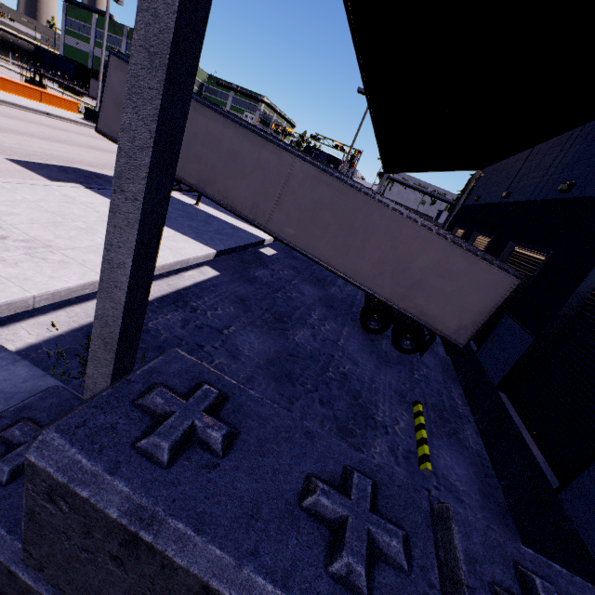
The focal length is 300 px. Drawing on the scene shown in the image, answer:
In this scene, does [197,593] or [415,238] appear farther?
[415,238]

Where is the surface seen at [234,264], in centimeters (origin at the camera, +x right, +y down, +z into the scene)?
(-218, -115, 1034)

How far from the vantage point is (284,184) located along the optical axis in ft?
31.9

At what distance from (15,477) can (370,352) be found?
8.28 m

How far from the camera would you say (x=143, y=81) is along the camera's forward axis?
171cm

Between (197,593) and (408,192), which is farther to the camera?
(408,192)

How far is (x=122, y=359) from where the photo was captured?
8.25 feet

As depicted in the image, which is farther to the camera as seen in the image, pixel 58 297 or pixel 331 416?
pixel 331 416

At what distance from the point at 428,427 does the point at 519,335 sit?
11.0ft

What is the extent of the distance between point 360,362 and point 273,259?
242 inches

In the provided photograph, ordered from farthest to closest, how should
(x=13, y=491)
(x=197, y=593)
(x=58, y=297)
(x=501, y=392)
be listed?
(x=501, y=392), (x=58, y=297), (x=13, y=491), (x=197, y=593)

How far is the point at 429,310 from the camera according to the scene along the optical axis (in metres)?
9.48

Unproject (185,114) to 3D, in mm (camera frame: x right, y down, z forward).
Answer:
(-726, -1183, 1927)

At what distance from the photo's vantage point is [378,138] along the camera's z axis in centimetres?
1141

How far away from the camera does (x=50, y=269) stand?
207 inches

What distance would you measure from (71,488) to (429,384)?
948 centimetres

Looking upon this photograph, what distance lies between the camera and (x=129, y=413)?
4.99 ft

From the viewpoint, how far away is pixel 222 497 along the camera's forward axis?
1.33 metres

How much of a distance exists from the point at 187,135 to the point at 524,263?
39.1 feet

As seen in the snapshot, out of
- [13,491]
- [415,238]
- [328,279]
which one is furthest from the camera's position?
[328,279]

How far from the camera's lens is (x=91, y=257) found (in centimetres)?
615

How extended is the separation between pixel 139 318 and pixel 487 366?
8.96 m

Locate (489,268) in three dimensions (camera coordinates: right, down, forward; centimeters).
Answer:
(559, -85, 866)
